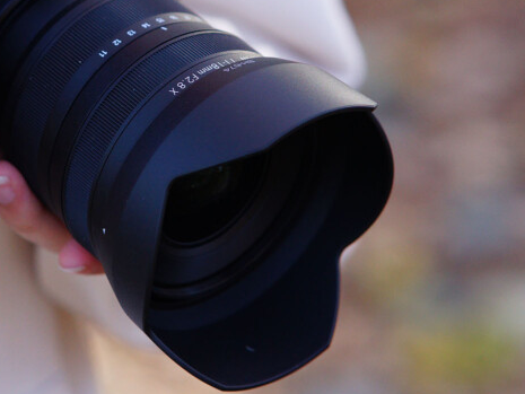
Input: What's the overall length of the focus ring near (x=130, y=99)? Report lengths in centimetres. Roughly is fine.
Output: ~6 cm.
